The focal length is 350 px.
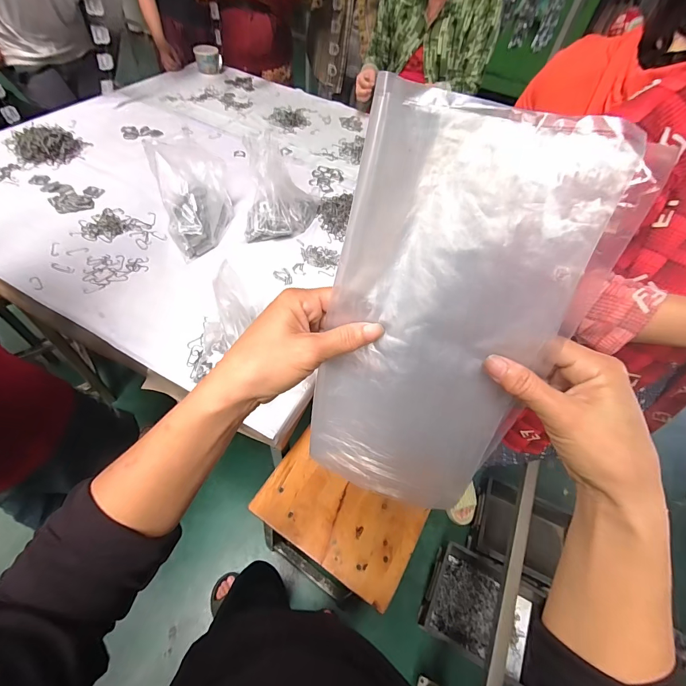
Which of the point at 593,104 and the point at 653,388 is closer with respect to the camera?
the point at 653,388

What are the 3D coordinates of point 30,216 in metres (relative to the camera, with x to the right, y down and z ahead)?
(-0.723, -0.292, 0.815)

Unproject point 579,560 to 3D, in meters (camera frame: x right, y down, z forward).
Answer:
(0.155, 0.143, 0.232)

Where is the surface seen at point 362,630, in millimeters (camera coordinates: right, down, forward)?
(61, 891, 1094)

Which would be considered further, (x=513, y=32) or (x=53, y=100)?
(x=513, y=32)

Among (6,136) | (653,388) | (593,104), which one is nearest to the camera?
(653,388)

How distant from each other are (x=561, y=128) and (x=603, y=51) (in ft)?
1.993

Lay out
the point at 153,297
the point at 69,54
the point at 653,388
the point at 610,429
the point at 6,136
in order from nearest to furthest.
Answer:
the point at 610,429 → the point at 653,388 → the point at 153,297 → the point at 6,136 → the point at 69,54

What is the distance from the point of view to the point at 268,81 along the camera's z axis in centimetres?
137.2

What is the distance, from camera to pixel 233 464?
1282 mm

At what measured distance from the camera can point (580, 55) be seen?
0.591 m

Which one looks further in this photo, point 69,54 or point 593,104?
point 69,54

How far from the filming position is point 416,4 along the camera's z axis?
1166 mm

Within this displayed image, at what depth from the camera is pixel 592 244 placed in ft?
0.613

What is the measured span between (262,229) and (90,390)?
0.974 m

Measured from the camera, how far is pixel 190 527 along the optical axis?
3.780 feet

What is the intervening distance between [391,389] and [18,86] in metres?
1.751

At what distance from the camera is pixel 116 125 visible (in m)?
1.084

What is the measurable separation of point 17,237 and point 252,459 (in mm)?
930

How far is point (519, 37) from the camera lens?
1494 mm

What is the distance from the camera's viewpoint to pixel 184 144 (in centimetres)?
82.2

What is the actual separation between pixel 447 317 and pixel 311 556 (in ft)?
1.878

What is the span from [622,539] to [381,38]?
1.635m
